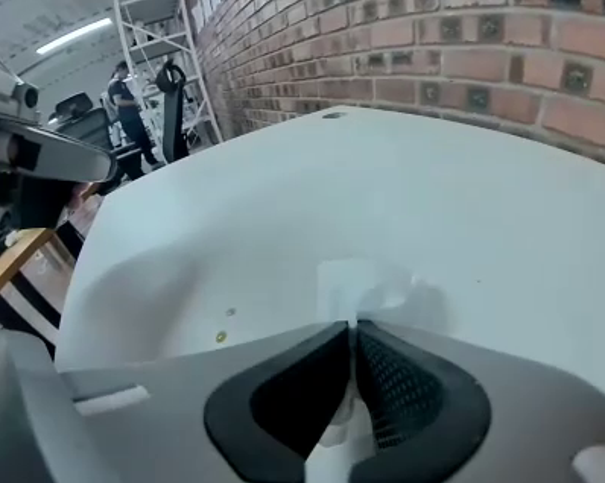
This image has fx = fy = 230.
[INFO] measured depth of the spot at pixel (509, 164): 18.7 cm
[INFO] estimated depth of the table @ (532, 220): 12.6 cm
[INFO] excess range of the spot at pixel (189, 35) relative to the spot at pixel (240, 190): 122.5 cm
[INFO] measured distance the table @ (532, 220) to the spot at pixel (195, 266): 27.7 cm
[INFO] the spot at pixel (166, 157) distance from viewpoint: 129.3 cm
